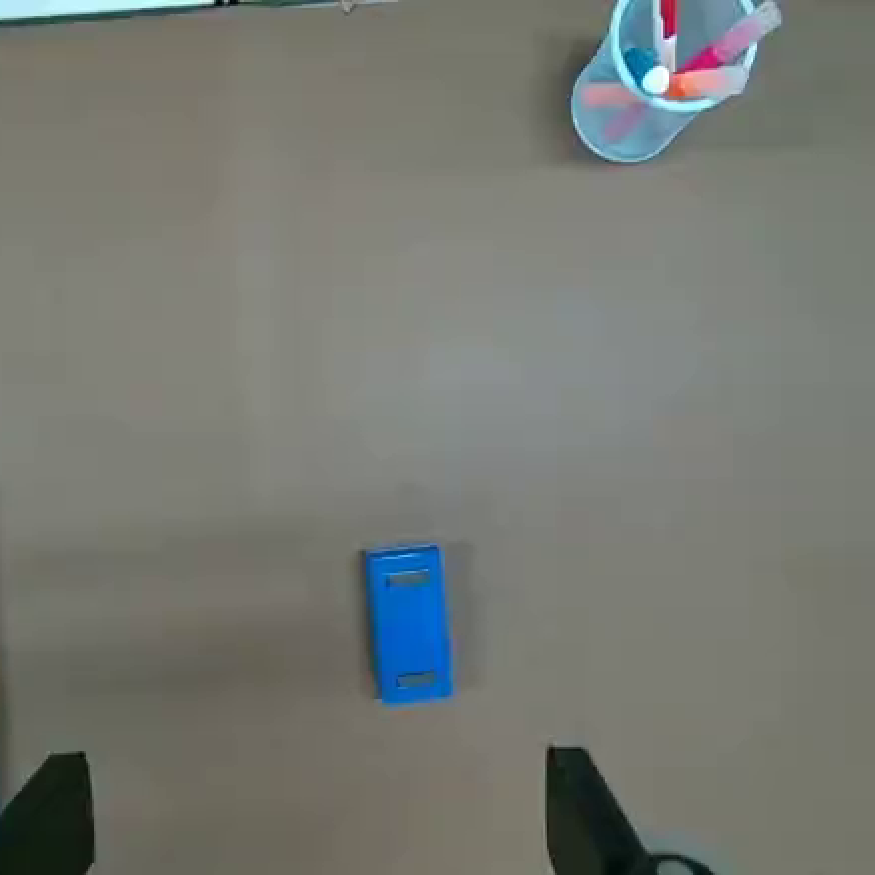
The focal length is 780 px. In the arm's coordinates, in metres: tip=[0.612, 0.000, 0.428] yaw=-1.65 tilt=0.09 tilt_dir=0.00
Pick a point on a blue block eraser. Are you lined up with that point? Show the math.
Blue block eraser: pixel (402, 574)
Going straight down, the gripper lands at: (363, 540)
Offset right in the picture ≈ 0.028 m
Offset up in the picture ≈ -0.020 m
Picture right, in the arm's axes = (cos(yaw), sin(yaw)) = (cos(-1.65), sin(-1.65)) = (-0.079, -0.997)
Picture up, in the arm's axes = (-sin(yaw), cos(yaw)) = (0.997, -0.079)
Move = offset right * picture right + offset up * picture up = 0.028 * (-0.079, -0.997) + (-0.020) * (0.997, -0.079) = (-0.022, -0.026) m
Goal = tip + move = (0.612, 0.000) + (-0.022, -0.026) = (0.590, -0.026) m
Distance to move = sqrt((-0.022)^2 + (-0.026)^2) = 0.034 m
Lined up (within 0.02 m)? 0.034 >= 0.02, so no
